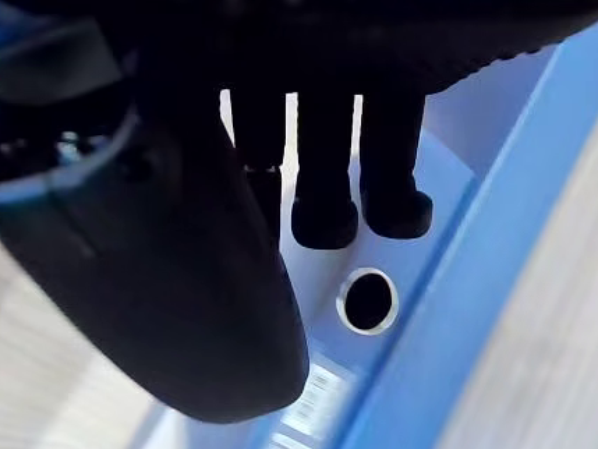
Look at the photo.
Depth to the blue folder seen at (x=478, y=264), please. approx. 15.3 cm
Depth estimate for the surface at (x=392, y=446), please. approx. 14.6 cm
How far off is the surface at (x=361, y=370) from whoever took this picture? approx. 14.4 cm
